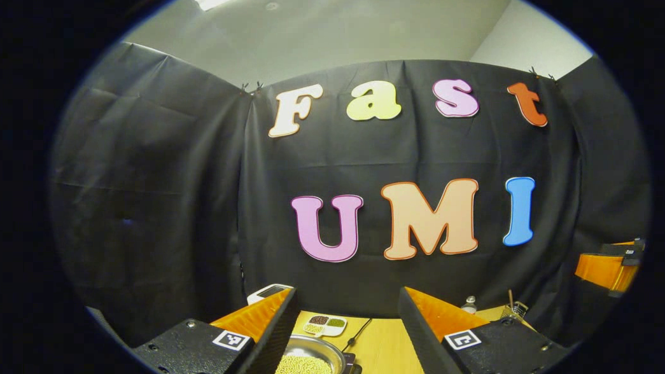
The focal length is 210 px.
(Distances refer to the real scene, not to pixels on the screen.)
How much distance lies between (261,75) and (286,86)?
297 mm

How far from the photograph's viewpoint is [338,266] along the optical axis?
0.713 m

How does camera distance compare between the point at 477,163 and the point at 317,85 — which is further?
the point at 317,85

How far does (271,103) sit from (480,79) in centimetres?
100.8

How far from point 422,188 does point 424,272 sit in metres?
0.334

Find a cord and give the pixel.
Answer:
[352, 339]

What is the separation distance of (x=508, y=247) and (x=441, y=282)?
0.296 meters

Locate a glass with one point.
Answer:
[514, 310]

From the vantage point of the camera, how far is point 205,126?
0.785 metres

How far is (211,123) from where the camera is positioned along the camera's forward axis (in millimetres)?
812

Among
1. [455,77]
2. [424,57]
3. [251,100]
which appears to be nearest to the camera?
[455,77]

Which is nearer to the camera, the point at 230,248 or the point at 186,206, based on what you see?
the point at 186,206

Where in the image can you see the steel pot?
(317, 351)

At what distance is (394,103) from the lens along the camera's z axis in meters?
0.691

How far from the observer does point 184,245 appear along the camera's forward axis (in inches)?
25.20

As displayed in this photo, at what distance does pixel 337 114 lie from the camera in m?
0.785

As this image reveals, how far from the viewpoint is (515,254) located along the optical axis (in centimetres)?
47.8

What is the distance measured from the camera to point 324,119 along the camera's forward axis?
2.640 feet

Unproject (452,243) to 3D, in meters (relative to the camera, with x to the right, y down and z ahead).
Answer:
(0.396, 0.211, 0.567)

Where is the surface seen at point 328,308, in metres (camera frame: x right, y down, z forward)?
(-0.029, 0.568, 0.707)
